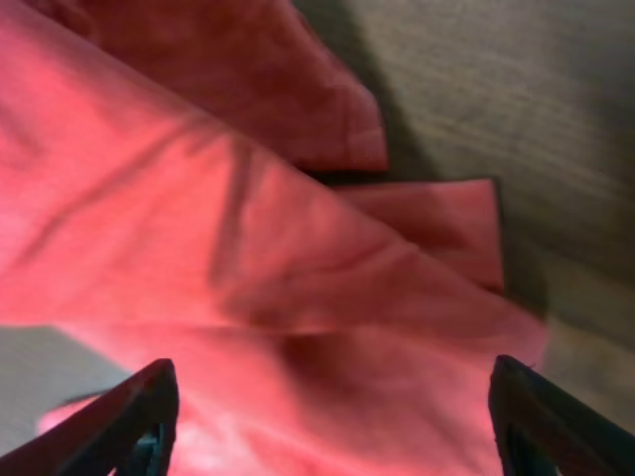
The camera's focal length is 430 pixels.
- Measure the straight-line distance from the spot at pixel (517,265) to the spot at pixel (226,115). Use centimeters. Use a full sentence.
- Taking depth into account, the spot at pixel (517,265) and the spot at pixel (226,115) are 15.8 centimeters apart.
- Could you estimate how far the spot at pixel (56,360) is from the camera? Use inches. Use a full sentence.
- From the lens, the spot at pixel (56,360) is about 8.8 inches away.
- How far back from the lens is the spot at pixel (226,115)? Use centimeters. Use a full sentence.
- Measured from the camera, the spot at pixel (226,115) is 22.0 centimeters away.
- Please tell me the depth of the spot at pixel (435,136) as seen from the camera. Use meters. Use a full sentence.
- From the lens, the spot at pixel (435,136) is about 0.203 meters away.
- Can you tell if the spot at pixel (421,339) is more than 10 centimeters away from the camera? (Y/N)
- Y
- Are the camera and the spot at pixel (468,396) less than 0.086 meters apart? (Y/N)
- N
